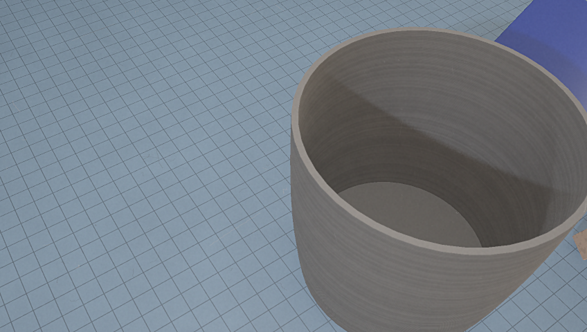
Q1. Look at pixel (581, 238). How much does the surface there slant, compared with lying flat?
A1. 90 degrees

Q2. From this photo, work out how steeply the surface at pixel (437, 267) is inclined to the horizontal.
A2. 90 degrees

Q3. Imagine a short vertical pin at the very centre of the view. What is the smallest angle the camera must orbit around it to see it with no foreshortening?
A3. 51 degrees

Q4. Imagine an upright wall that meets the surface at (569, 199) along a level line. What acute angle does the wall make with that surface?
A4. 1 degree

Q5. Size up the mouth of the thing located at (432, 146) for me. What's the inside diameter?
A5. 0.146 meters

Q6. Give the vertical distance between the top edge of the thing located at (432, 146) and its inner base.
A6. 0.134 meters

